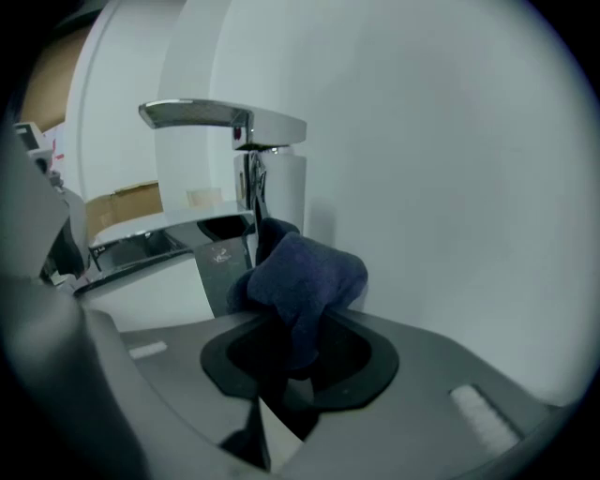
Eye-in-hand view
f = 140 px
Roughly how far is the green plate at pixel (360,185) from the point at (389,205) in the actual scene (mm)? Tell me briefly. No green plate in view, so I can't say.
